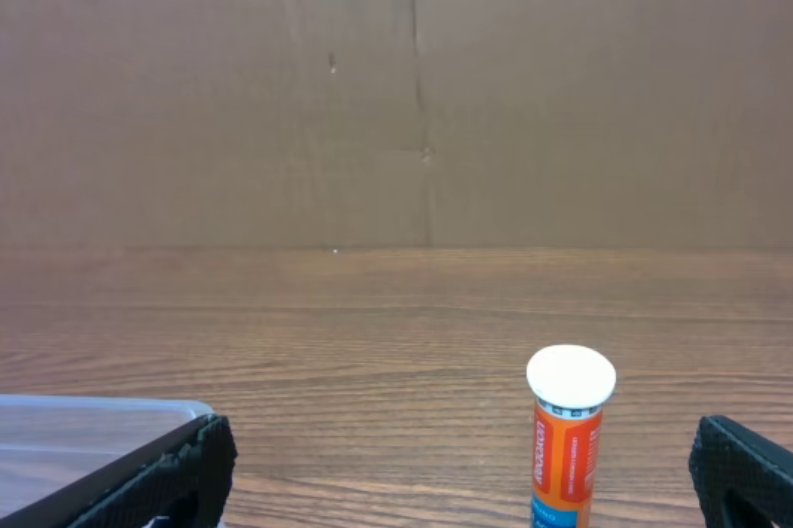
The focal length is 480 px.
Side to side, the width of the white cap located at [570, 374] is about 3.5 centimeters.
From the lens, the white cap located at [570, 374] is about 19.4 centimeters away.
